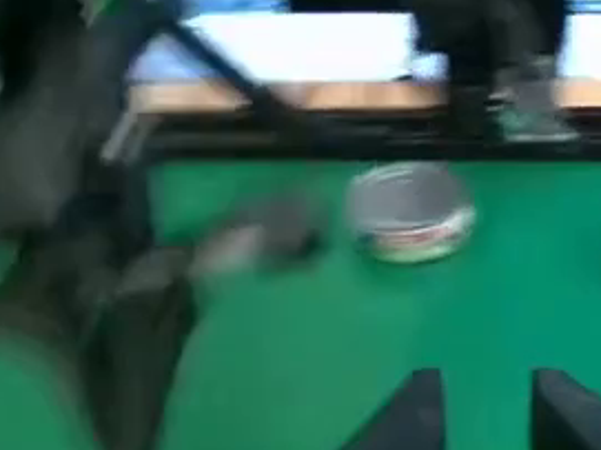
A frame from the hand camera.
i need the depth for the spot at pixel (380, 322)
The depth is 44.7 cm.
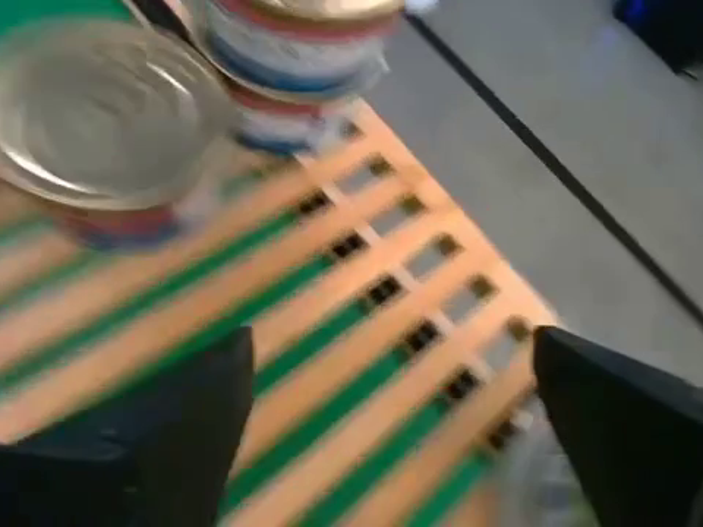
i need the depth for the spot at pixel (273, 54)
The depth is 17.8 cm.
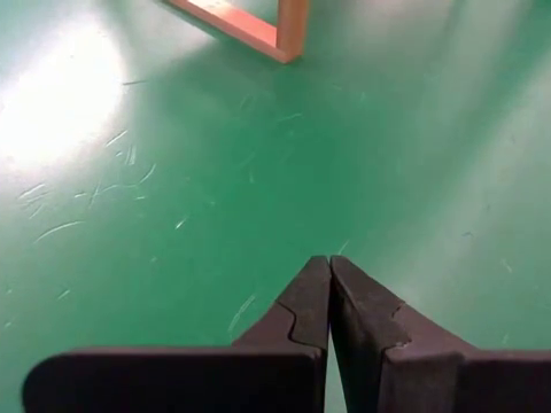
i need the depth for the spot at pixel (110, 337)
The depth is 13.6 cm.
